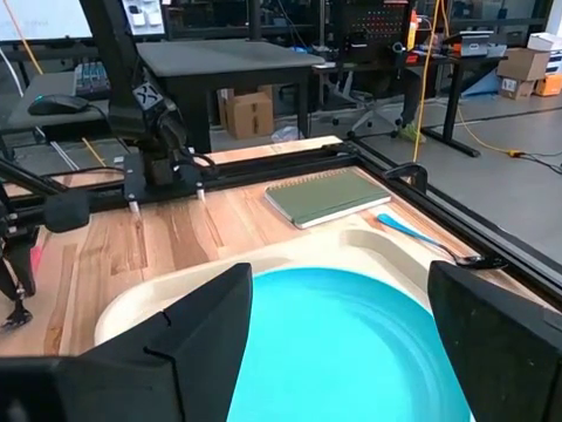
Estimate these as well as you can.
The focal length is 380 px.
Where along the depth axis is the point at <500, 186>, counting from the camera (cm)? Its depth is about 263.6 centimeters.
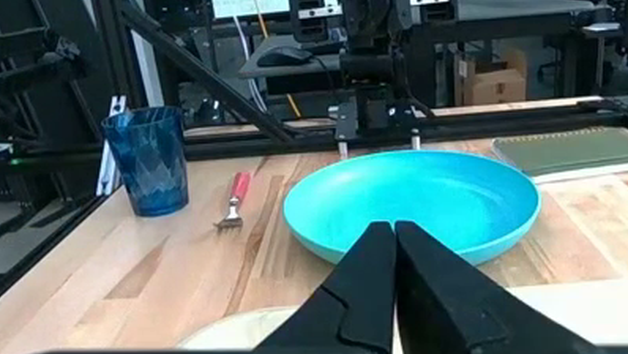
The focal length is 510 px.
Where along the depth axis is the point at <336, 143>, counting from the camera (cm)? Its depth is about 77.7 centimeters.
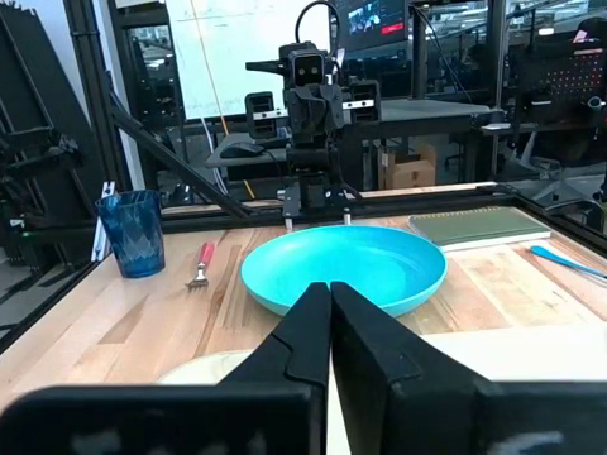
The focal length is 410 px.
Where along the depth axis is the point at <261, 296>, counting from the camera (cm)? Its depth is about 45.4 centimeters.
